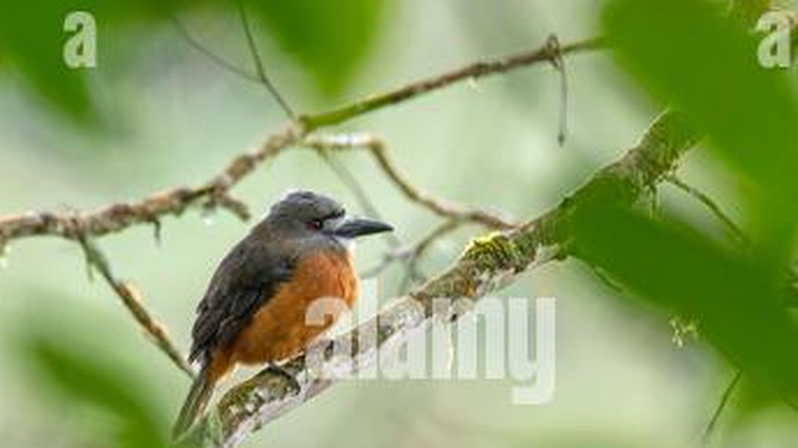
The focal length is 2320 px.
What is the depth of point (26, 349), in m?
0.558
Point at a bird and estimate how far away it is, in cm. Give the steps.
Pixel: (274, 292)
Opposite edges: (174, 437), (343, 208)
Size in the image = sqrt((343 - 174)^2 + (437 - 208)^2) = 285 px
Actual size: about 16.5 cm
Distance = focal length * actual size / size in the image = 2320 * 16.5 / 285 = 134.3 cm
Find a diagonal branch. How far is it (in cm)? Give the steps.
Pixel: (405, 181)
Opposite edges: (306, 137), (512, 227)
Size in the image = sqrt((512 - 306)^2 + (227 - 137)^2) = 225 px
Actual size: about 13.7 cm
Distance = focal length * actual size / size in the image = 2320 * 13.7 / 225 = 141.3 cm
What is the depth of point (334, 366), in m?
1.083
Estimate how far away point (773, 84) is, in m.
0.562
